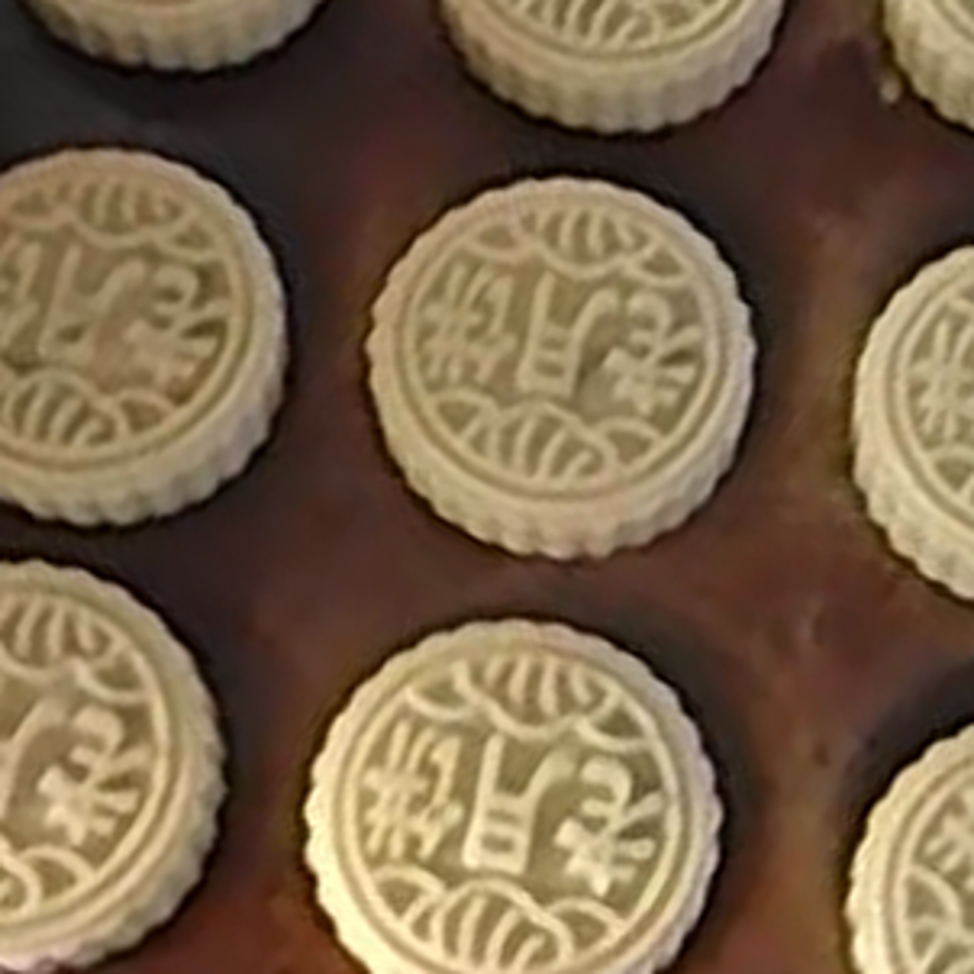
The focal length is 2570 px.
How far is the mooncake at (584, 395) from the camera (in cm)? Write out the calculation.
Edges: (365, 358), (757, 358)
Physical size ≈ 7.6 cm
Size in the image = 757 - 365 = 392 px
Depth = focal length · physical size / size in the image = 2570 · 7.6 / 392 = 49.8 cm
